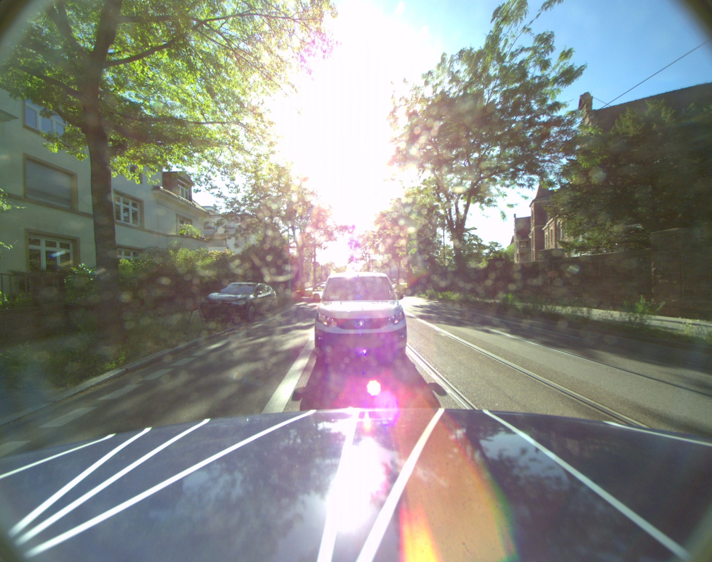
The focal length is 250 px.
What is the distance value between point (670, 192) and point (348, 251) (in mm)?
65116

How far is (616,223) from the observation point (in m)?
13.8

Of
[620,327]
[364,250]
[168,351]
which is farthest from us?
[364,250]

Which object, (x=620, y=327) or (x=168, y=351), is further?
(x=620, y=327)

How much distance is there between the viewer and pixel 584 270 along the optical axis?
1087 centimetres

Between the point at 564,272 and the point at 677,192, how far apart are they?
192 inches

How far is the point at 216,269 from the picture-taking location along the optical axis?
21.6 meters

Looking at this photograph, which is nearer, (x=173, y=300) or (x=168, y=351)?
(x=168, y=351)

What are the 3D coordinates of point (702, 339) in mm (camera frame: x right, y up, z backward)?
(7488, -1206, -5422)

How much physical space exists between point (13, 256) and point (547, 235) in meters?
66.0

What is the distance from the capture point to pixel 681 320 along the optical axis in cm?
768

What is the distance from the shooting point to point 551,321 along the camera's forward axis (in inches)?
332

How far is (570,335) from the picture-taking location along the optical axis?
24.0 ft

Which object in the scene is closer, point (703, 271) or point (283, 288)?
point (703, 271)

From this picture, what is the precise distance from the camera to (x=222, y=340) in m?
7.68

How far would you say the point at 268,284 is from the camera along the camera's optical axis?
27009 millimetres

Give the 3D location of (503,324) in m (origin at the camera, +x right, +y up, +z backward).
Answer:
(5.42, -1.51, -9.28)

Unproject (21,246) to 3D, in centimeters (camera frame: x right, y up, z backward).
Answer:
(-1377, 152, -1025)

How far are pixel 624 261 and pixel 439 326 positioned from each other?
24.4 feet

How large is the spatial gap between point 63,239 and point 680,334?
73.3ft

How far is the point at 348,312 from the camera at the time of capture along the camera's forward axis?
4735mm

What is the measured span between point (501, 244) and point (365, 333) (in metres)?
84.3

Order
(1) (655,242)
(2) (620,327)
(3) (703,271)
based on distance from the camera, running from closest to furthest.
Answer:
(2) (620,327), (3) (703,271), (1) (655,242)
